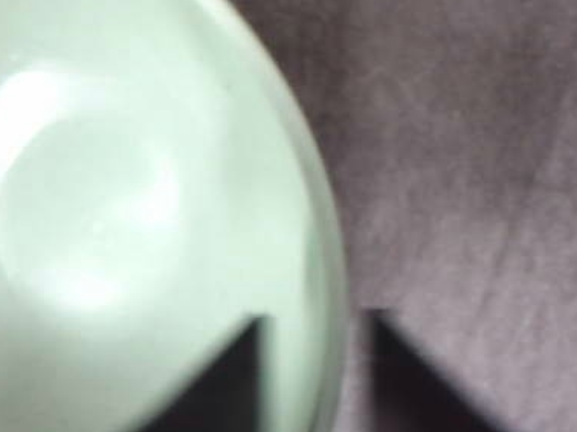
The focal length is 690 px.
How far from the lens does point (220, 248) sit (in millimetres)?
143

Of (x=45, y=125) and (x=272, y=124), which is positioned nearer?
(x=272, y=124)

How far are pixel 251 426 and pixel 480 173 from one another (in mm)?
78

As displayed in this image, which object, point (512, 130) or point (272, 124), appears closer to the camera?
point (272, 124)

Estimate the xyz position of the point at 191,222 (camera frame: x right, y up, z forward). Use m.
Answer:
(-0.021, -0.001, 0.148)

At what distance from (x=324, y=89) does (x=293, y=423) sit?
7.3 centimetres

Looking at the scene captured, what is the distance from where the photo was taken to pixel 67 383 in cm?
15.6

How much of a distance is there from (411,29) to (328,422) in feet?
0.28

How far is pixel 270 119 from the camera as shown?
0.12 m

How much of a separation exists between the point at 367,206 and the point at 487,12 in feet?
0.16

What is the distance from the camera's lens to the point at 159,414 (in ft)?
0.29

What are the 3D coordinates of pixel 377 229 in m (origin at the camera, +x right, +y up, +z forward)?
(0.020, -0.003, 0.155)

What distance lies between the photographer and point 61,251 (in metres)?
0.16

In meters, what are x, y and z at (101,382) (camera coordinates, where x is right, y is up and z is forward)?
(-0.041, -0.036, 0.156)

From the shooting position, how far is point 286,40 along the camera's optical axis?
0.15 meters

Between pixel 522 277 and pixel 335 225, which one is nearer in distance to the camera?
pixel 335 225

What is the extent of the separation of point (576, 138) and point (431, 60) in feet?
0.11

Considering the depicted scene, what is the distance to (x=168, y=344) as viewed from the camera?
154 mm

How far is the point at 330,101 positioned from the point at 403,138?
0.060 feet

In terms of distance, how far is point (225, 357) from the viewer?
4.21 inches

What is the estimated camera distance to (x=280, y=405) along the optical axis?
0.393 ft
